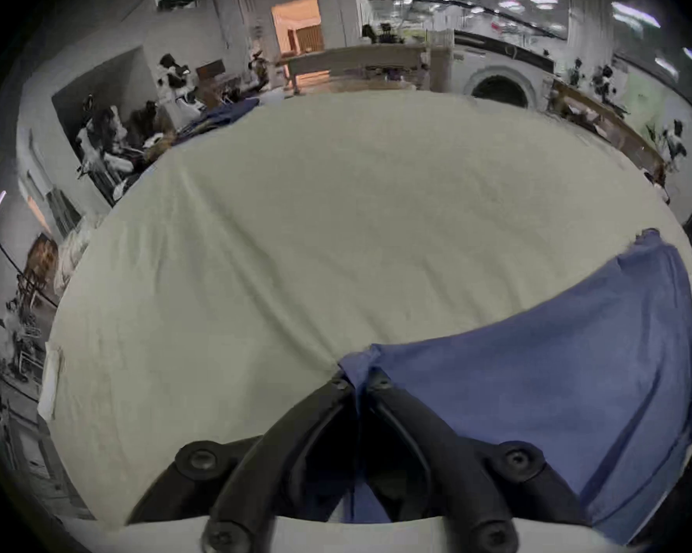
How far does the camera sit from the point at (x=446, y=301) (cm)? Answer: It's 14.0 cm away.
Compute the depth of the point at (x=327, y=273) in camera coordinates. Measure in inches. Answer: 6.4 in.
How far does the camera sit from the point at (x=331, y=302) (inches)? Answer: I'd estimate 5.9 in.
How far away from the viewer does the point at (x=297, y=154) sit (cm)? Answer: That's 27.7 cm.
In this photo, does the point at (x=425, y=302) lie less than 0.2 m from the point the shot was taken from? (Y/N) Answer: Y
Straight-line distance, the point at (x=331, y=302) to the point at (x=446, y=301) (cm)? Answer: 7.9 cm
